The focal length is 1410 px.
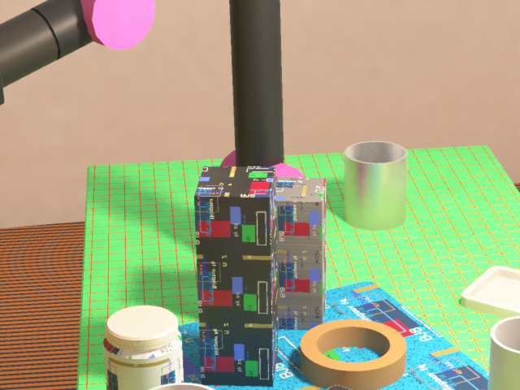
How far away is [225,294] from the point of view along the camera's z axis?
1.39m

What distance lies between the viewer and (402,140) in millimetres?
3931

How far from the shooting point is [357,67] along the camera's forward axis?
382.4 centimetres

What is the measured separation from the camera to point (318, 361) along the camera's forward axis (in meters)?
1.43

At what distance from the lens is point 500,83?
3.92m

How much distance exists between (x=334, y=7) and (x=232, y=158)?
2135 mm

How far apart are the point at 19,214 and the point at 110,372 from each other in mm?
2532

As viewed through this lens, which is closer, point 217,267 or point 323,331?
point 217,267

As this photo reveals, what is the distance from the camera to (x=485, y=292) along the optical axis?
1609 mm

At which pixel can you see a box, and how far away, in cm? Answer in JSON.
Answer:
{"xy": [236, 275], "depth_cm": 138.1}

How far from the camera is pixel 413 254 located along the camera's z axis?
1.71 meters

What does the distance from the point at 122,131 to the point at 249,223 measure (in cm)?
245.0

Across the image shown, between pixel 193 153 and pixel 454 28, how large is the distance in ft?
2.57

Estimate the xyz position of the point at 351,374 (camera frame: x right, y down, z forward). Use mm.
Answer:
(91, 179, 1409)

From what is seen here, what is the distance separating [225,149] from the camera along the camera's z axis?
384.6 centimetres

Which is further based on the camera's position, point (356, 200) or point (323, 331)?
point (356, 200)

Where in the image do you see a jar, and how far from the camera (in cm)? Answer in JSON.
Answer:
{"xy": [142, 348], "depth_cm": 131.1}

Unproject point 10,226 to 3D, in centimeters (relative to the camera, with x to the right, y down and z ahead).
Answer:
(-67.3, 8.5, 382.2)

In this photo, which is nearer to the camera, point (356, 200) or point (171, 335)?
point (171, 335)
